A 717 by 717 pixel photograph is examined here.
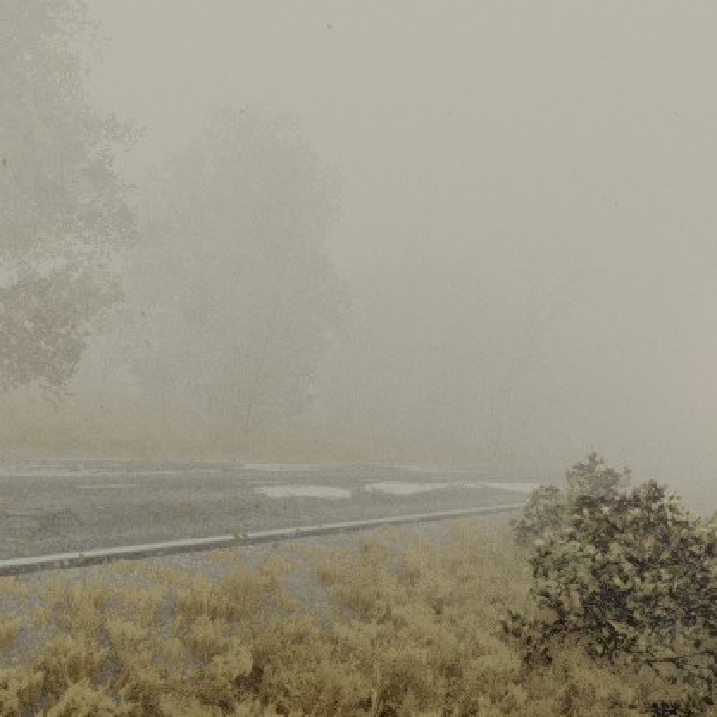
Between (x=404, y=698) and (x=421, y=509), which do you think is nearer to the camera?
(x=404, y=698)

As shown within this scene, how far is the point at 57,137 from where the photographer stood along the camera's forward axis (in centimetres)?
1899

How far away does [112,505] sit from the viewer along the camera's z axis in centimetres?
1077

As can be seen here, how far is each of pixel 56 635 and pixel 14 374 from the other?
17.3 metres

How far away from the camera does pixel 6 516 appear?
8.97 meters

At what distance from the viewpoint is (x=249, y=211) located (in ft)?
104

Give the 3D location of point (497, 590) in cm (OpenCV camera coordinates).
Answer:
(265, 452, 1054)

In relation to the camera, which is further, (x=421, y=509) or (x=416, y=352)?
(x=416, y=352)

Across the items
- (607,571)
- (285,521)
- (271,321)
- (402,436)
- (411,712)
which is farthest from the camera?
(402,436)

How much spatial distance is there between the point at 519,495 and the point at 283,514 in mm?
13679

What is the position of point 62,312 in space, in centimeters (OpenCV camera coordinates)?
(-1022, -153, 1837)

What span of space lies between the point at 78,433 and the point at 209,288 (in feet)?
37.1

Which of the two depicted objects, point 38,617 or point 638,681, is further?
point 638,681

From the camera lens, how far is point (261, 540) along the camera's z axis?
1094 centimetres

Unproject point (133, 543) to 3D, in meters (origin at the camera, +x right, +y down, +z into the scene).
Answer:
(-3.97, 3.28, 9.08)

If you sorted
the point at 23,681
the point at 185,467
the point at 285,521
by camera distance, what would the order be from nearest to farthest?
the point at 23,681 < the point at 285,521 < the point at 185,467

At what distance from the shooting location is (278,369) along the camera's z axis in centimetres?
2672
